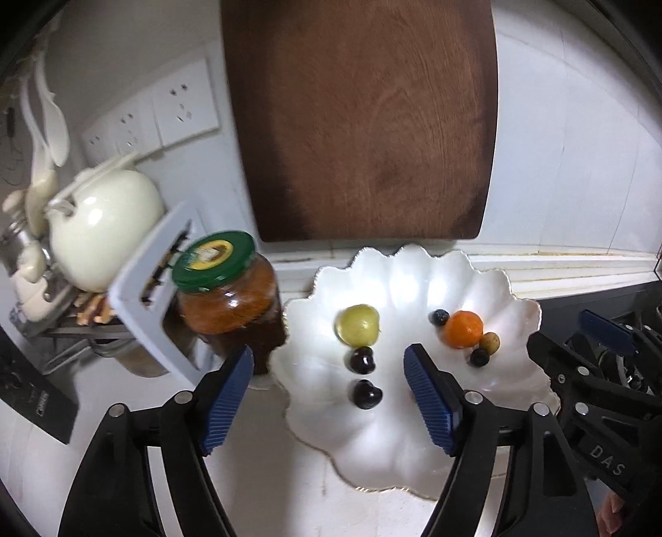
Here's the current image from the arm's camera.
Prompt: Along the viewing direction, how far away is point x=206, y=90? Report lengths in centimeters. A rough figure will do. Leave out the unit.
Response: 19

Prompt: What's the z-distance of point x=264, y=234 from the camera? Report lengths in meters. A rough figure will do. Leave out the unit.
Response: 0.29

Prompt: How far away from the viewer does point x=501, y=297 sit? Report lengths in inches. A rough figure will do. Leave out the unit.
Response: 10

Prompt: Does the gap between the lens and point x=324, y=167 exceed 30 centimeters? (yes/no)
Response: no

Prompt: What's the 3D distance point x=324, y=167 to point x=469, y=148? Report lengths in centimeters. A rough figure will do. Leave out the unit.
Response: 15

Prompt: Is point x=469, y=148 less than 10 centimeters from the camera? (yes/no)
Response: no

